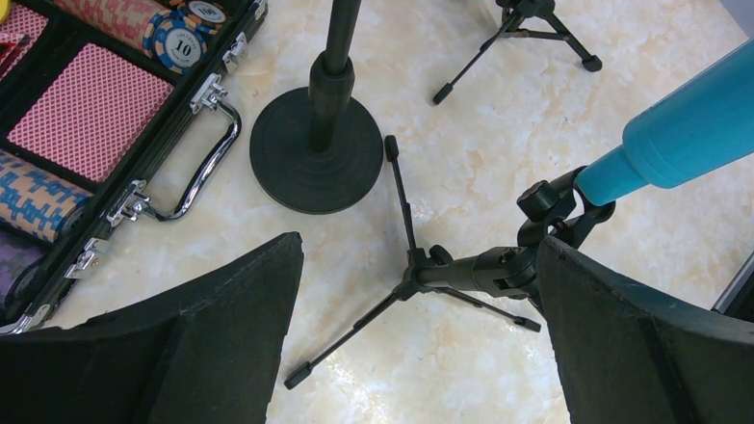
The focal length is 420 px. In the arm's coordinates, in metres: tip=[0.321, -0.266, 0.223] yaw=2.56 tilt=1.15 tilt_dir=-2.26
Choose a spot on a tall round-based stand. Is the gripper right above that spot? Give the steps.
Tall round-based stand: pixel (316, 140)
Spot straight below the gripper: (353, 281)
Gap right in the image ≈ -0.039 m
Gap up in the image ≈ 0.099 m
Image right, in the arm's axes = (cos(yaw), sin(yaw)) = (cos(2.56), sin(2.56)) = (-0.836, 0.549)
Image up, in the arm's axes = (-sin(yaw), cos(yaw)) = (-0.549, -0.836)
Move = gap right × image right + gap up × image up = -0.039 × (-0.836, 0.549) + 0.099 × (-0.549, -0.836) = (-0.022, -0.104) m
New position = tip + move = (0.321, -0.266) + (-0.022, -0.104) = (0.299, -0.370) m
Length of the move = √((-0.022)² + (-0.104)²) = 0.106 m
Lined up (within 0.02 m)? 0.106 ≥ 0.02, so no
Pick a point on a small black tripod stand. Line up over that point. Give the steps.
Small black tripod stand: pixel (409, 288)
Spot straight below the gripper: (353, 281)
Gap right in the image ≈ 0.038 m
Gap up in the image ≈ -0.006 m
Image right, in the arm's axes = (cos(yaw), sin(yaw)) = (cos(2.56), sin(2.56)) = (-0.836, 0.549)
Image up, in the arm's axes = (-sin(yaw), cos(yaw)) = (-0.549, -0.836)
Move = gap right × image right + gap up × image up = 0.038 × (-0.836, 0.549) + (-0.006) × (-0.549, -0.836) = (-0.028, 0.026) m
New position = tip + move = (0.321, -0.266) + (-0.028, 0.026) = (0.293, -0.240) m
Length of the move = √((-0.028)² + 0.026²) = 0.038 m
Lined up before moving (within 0.02 m)? 0.038 ≥ 0.02, so no
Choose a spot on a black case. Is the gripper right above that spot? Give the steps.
Black case: pixel (117, 204)
Spot straight below the gripper: (353, 281)
Gap right in the image ≈ -0.164 m
Gap up in the image ≈ 0.043 m
Image right, in the arm's axes = (cos(yaw), sin(yaw)) = (cos(2.56), sin(2.56)) = (-0.836, 0.549)
Image up, in the arm's axes = (-sin(yaw), cos(yaw)) = (-0.549, -0.836)
Move = gap right × image right + gap up × image up = -0.164 × (-0.836, 0.549) + 0.043 × (-0.549, -0.836) = (0.113, -0.126) m
New position = tip + move = (0.321, -0.266) + (0.113, -0.126) = (0.434, -0.392) m
Length of the move = √(0.113² + (-0.126)²) = 0.169 m
Lined up (within 0.02 m)? 0.169 ≥ 0.02, so no
